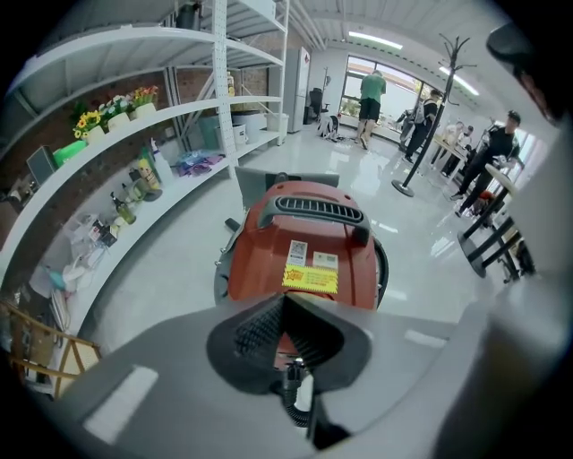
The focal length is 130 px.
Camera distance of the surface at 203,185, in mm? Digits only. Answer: 956
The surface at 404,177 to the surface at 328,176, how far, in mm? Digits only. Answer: 1941
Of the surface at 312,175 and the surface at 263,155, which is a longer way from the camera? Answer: surface at 263,155
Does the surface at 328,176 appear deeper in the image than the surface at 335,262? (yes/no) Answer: Yes
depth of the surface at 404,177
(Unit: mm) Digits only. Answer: 1411
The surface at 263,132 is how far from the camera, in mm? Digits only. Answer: 1437
